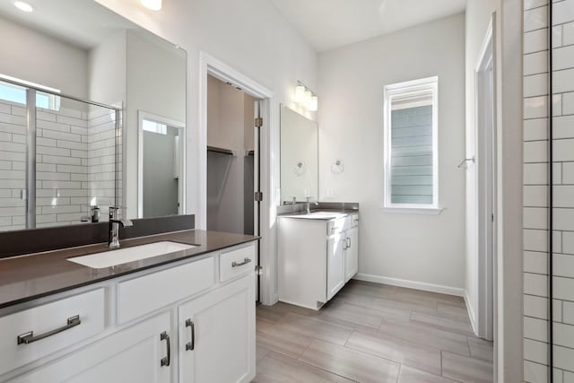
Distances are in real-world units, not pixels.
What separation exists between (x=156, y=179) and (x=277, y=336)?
1466 mm

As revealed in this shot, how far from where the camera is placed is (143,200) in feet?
5.07

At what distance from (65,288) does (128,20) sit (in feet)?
4.64

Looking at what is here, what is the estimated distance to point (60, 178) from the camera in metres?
1.21

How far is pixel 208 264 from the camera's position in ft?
3.95

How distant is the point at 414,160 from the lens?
10.2ft

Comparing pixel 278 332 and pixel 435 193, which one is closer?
pixel 278 332

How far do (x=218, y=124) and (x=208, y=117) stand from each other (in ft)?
0.51

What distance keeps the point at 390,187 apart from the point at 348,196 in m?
0.53

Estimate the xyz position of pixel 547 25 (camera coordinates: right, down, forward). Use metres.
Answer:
(1.06, -0.67, 1.06)

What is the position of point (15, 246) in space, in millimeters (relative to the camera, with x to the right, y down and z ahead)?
(-1099, 222, 1060)

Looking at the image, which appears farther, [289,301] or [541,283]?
[289,301]

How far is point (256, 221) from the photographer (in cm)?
265

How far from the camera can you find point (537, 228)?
3.56 ft

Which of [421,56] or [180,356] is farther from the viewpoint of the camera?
[421,56]

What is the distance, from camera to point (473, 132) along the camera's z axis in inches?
86.7

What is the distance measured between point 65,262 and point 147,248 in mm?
393

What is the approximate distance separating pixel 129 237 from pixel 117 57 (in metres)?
0.97

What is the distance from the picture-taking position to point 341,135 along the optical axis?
347cm

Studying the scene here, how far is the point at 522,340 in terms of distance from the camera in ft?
3.68

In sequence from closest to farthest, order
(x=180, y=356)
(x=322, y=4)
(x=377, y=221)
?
(x=180, y=356), (x=322, y=4), (x=377, y=221)

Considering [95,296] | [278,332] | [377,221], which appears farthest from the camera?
[377,221]

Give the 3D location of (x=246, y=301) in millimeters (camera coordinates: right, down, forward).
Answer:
(-224, 606, 1437)
